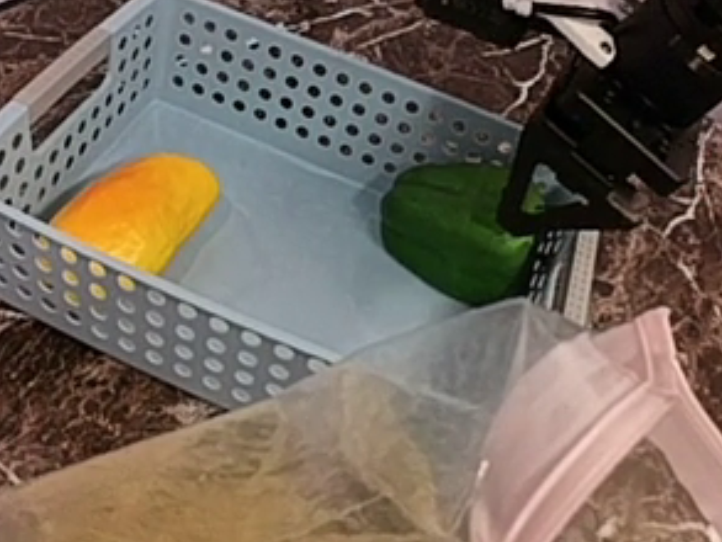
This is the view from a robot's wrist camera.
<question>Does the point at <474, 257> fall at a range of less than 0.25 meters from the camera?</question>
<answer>No.</answer>
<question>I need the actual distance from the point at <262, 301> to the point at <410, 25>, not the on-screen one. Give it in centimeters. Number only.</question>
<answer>34.1</answer>
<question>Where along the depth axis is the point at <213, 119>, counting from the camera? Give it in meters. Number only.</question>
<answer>0.538</answer>
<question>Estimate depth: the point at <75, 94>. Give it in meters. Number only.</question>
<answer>0.484</answer>
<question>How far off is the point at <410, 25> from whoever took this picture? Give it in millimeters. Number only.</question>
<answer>695</answer>
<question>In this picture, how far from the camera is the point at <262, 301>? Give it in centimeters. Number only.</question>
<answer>45.5</answer>
